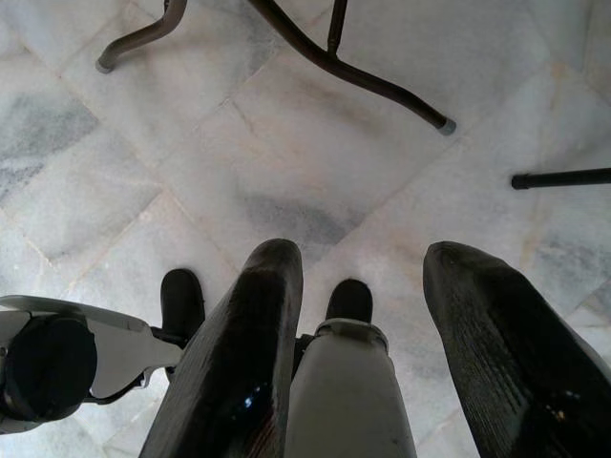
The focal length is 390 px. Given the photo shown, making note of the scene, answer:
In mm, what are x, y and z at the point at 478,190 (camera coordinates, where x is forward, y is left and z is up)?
(637, -285, 58)

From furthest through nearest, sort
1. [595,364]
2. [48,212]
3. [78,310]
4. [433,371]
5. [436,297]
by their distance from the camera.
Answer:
[48,212] → [433,371] → [78,310] → [436,297] → [595,364]

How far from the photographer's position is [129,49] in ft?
2.005

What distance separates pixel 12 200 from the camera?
28.23 inches

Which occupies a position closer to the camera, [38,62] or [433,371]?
[433,371]

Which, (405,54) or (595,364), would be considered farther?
(405,54)

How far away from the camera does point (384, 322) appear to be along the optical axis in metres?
0.634

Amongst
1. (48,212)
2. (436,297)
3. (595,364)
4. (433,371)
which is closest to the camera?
(595,364)

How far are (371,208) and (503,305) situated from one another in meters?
0.591

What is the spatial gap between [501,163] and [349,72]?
305mm

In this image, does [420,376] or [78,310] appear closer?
[78,310]

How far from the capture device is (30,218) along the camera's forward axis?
0.710 m

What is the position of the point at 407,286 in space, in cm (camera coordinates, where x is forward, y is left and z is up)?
(63.5, -16.5, -10.1)

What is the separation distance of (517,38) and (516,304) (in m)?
0.748

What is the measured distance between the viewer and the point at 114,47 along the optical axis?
2.032 feet

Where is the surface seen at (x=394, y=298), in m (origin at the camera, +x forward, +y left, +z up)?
(0.635, -0.145, -0.120)

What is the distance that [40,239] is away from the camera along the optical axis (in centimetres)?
70.4

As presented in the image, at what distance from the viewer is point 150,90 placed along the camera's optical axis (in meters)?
0.705

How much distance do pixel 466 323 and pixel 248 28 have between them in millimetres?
736

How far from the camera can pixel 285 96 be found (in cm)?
67.7

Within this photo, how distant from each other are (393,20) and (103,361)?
673 millimetres

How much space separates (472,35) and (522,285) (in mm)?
721

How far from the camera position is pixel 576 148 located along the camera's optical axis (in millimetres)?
630
